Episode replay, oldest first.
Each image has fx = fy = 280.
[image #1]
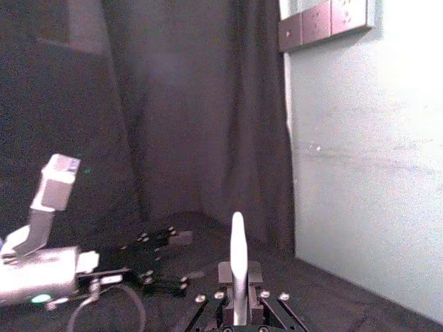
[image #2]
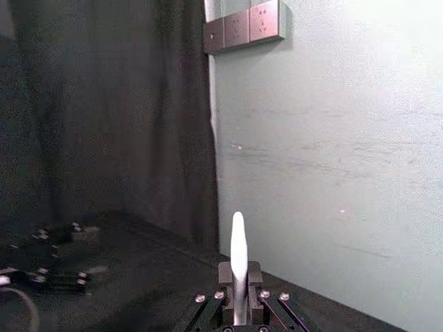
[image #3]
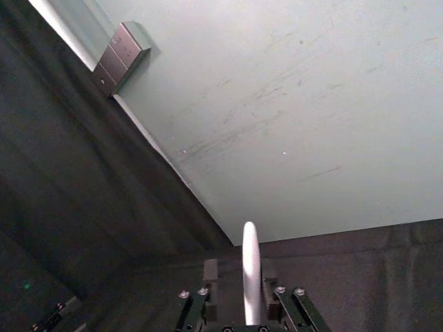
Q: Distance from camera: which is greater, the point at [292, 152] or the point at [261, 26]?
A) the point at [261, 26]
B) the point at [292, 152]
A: B
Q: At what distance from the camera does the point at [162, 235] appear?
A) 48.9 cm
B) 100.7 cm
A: B
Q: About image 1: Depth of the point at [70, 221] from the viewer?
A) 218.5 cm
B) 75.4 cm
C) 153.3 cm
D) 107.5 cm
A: B
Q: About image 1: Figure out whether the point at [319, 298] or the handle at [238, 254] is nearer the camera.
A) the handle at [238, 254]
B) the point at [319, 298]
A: A
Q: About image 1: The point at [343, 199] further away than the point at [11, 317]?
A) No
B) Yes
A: B
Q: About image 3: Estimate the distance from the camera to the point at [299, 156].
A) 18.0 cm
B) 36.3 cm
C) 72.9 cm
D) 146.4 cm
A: C
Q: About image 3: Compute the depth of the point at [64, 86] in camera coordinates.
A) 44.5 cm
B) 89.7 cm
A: B
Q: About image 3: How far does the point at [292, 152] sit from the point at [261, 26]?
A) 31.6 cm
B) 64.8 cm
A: A
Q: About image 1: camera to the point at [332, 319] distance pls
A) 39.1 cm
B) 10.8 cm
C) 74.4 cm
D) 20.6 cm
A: A
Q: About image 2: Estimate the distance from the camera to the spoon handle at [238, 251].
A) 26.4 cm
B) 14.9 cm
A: B
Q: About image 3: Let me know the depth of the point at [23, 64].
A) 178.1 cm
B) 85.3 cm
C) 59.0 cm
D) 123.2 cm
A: B
